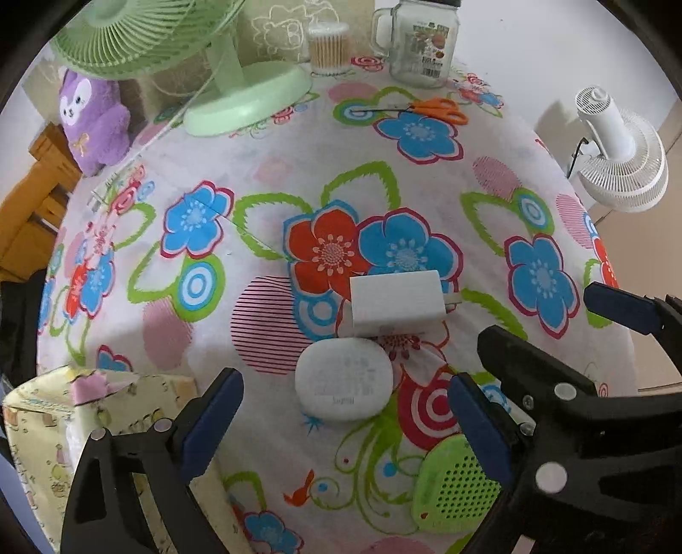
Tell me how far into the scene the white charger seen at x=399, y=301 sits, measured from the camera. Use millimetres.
122
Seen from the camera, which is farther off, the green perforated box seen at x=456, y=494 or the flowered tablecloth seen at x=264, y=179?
flowered tablecloth
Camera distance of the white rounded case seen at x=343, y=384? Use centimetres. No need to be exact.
13
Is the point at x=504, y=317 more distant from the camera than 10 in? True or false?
False
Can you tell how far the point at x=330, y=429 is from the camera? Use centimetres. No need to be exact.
14
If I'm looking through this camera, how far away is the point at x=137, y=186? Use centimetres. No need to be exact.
21
